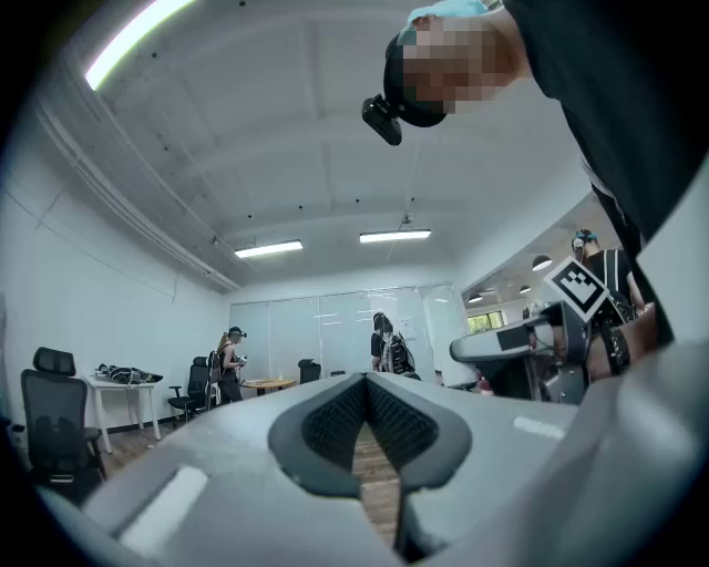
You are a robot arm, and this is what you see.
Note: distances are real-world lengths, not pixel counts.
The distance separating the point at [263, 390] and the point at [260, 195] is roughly 122.4 in.
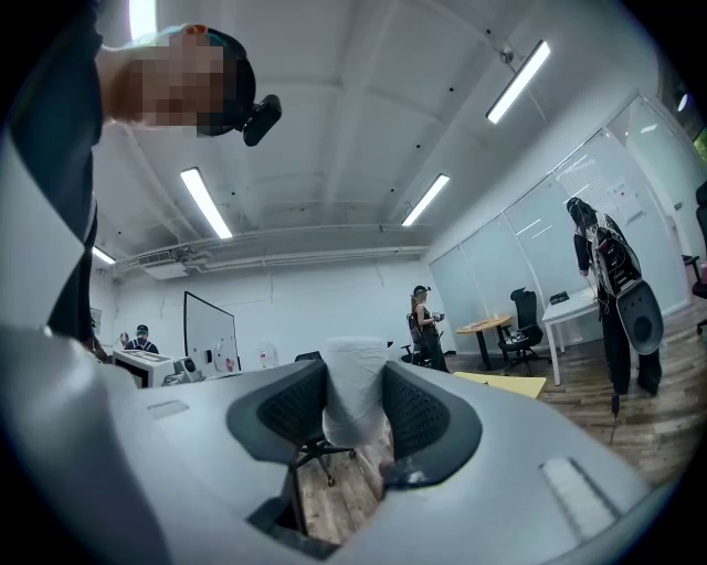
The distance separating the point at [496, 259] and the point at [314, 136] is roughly 133.9 in.
